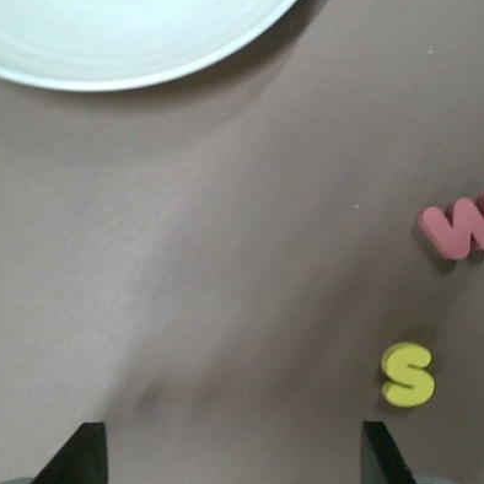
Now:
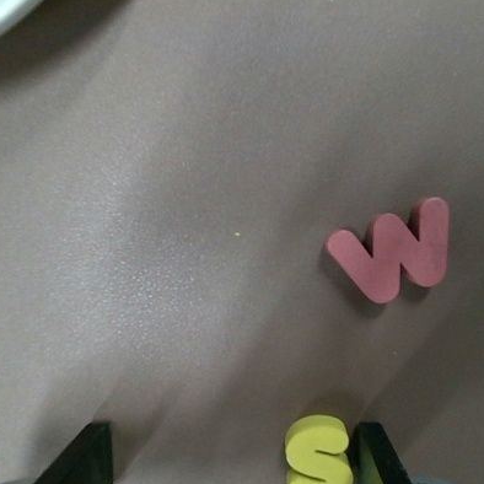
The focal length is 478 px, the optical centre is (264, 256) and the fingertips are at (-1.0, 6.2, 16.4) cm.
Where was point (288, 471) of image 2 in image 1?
[385, 381]
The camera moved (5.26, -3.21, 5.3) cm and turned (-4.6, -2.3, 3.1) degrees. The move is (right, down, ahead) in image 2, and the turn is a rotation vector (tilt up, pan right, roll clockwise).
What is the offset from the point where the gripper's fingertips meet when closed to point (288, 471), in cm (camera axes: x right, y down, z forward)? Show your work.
Match in image 1: (385, 381)
Lens distortion: small
With the camera's turn undone = (385, 381) rotated by (4.6, 2.3, -3.1) degrees = (409, 335)
Shift in y = 335 − 471 = -136 px
Pixels from centre = 335 − 256 = 79 px
Depth = (focal length × move down − pixels from centre × move ahead) / shift = (478 × (-3.21) − 79 × 5.3) / (-136) = (-1534.38 − 418.7) / (-136) = -1953.08 / (-136) = 14.4 cm
Right of the camera = (x − centre x) × depth / focal length = (288 − 264) × 14.4 / 478 = 0.7 cm
Down from the camera = (y − centre y) × depth / focal length = (471 − 256) × 14.4 / 478 = 6.5 cm
Offset = (right, down, depth) − fingertips = (0.7, 6.5, 14.4) − (-1.0, 6.2, 16.4) = (1.7, 0.3, -2.0) cm
Is that point where the fingertips would close? yes
